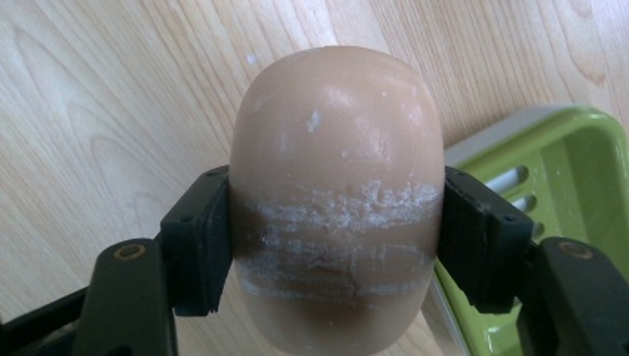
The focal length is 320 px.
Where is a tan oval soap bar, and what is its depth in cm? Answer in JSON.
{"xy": [337, 162], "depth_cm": 6.8}
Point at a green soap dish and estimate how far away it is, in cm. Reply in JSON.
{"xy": [546, 157], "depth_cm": 16.1}
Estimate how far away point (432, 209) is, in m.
0.076
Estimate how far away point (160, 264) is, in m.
0.062
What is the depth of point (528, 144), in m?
0.131
